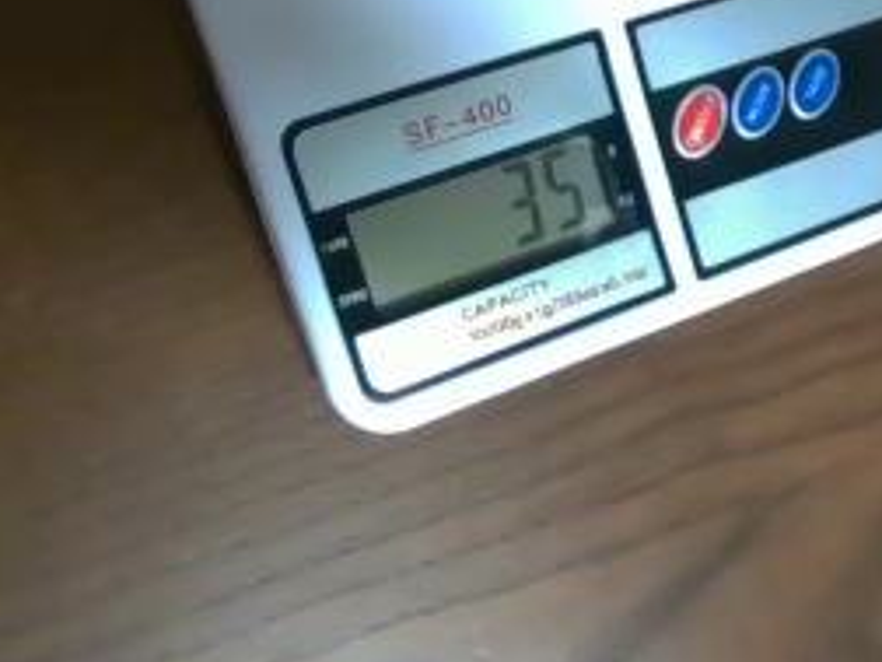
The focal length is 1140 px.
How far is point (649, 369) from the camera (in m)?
0.248
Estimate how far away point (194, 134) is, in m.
0.225
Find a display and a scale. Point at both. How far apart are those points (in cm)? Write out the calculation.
Display: pixel (519, 208), depth ≈ 22.3 cm
Scale: pixel (565, 26), depth ≈ 22.6 cm
Difference in the image plane ≈ 3.7 cm
Depth difference = 22.6 − 22.3 = 0.3 cm
Total distance = √(difference in the image plane² + depth difference²) = √(3.7² + 0.3²) = 3.7 cm
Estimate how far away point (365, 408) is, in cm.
21.4
